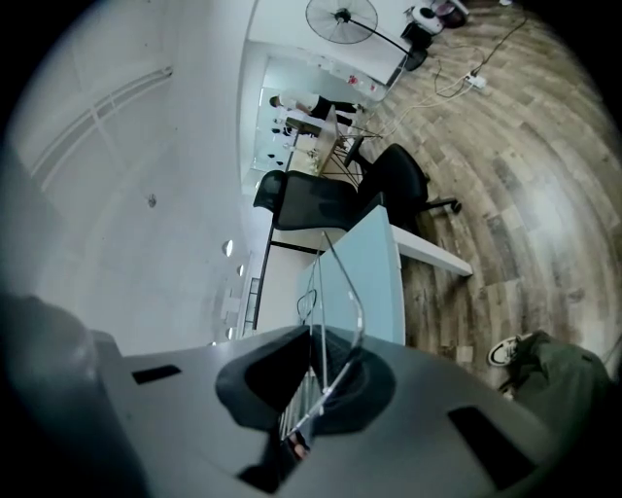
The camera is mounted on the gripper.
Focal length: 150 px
Question: How far from the camera would you say the surface at <379, 236> is?
Answer: Roughly 33.2 cm from the viewpoint.

Question: If you measured straight from the surface at <421, 256> to the surface at <183, 211> with a ruler, what would you get?
Answer: 448.4 cm

Question: The surface at <421, 256> vs the surface at <437, 218>: is the first one nearer the camera? True or false?
Answer: True.

Question: Estimate, in the real 3D scene, the distance from the surface at <187, 299> to the surface at <379, 236>.
Answer: Estimated: 508.8 cm.

Question: How far back is the surface at <187, 299> relative to the surface at <303, 184>, as seen by the camera?
Answer: That's about 242.3 cm.

Question: Compared with the surface at <313, 199>, is the surface at <183, 211> farther from the camera? True or false?
Answer: True.

Question: Say how far the surface at <303, 184> is from the surface at <313, 199>.
Answer: approx 15.6 cm

